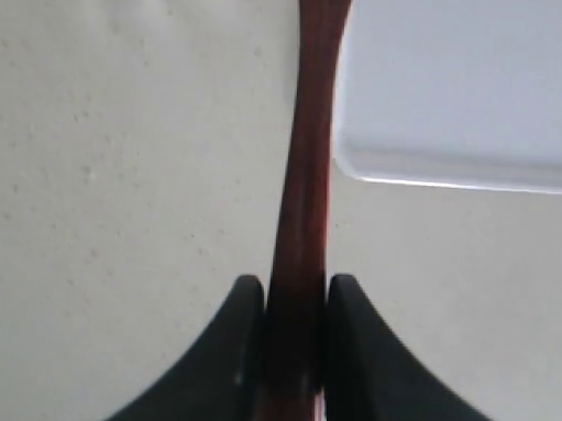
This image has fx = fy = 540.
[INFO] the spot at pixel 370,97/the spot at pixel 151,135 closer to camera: the spot at pixel 151,135
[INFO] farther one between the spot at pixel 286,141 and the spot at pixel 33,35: the spot at pixel 286,141
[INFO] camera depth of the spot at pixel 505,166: 40 cm
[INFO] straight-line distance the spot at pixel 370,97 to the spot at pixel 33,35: 19 cm
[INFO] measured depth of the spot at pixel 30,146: 26 cm
